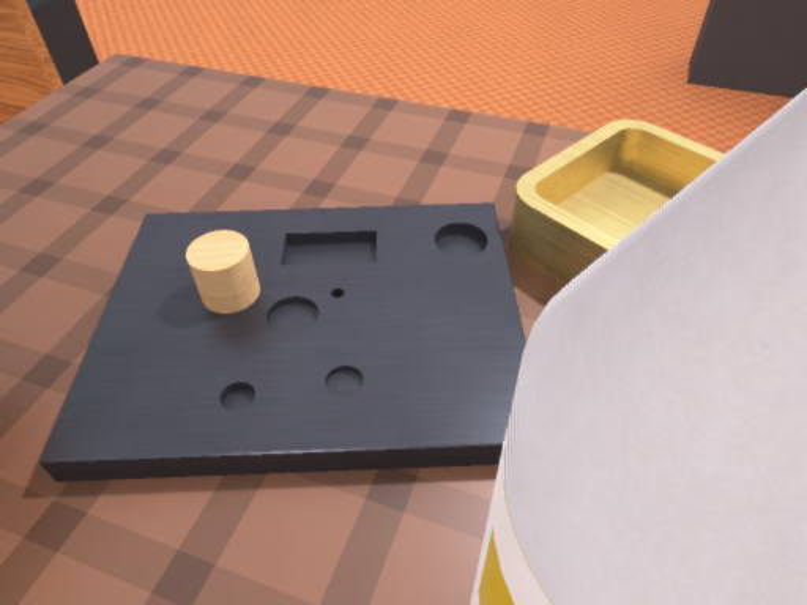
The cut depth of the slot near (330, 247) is 0.7 centimetres.
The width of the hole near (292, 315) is 2.2 centimetres.
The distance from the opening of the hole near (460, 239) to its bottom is 0.7 centimetres.
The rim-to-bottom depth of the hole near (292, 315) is 0.4 centimetres.
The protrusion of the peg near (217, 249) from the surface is 2.5 centimetres.
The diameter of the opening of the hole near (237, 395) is 1.3 centimetres.
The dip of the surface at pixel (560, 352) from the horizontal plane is 65°.
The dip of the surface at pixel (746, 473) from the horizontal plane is 65°.
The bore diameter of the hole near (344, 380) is 1.5 centimetres.
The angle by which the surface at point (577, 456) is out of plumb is 25°.
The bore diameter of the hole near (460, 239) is 2.6 centimetres.
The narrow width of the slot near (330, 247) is 2.3 centimetres.
